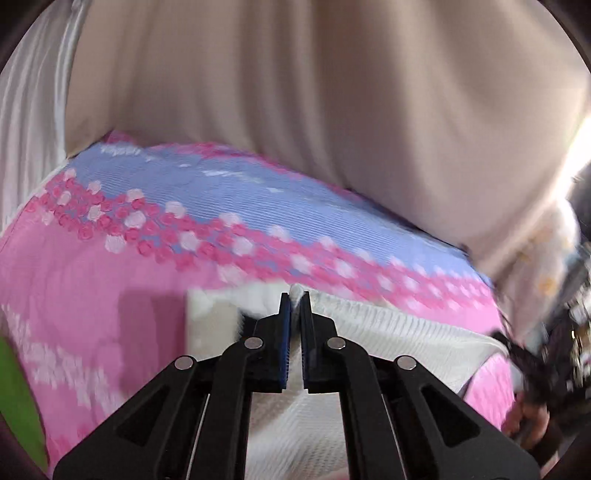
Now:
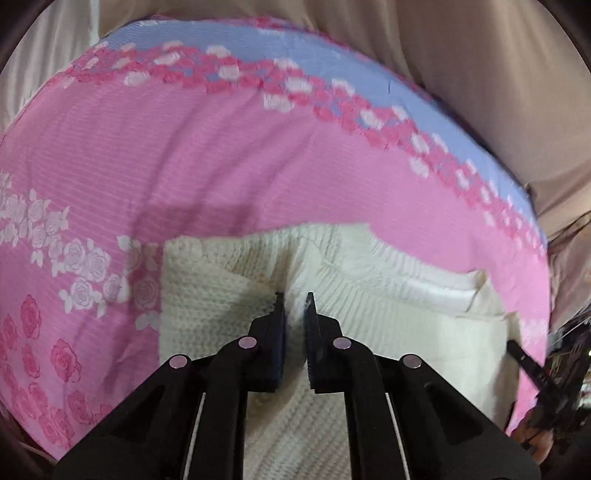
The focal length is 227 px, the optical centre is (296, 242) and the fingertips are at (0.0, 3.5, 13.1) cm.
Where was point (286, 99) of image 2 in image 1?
[234, 267]
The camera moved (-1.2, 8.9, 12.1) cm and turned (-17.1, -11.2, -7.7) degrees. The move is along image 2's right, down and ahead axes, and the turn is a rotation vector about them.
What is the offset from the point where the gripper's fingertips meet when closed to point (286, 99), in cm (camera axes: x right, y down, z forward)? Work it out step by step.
Same point in image 1: (234, 267)
Lens distortion: too large to triangulate
Depth ~ 21.9 cm
Right of the camera ~ -1.2 cm
Down from the camera ~ -16.1 cm
From the fingertips = (right, down, depth) - fingertips = (-1.2, -16.1, 21.9) - (0.0, 3.5, 13.1) = (-1.2, -19.6, 8.8) cm
Would the fingertips close on that exact spot? no
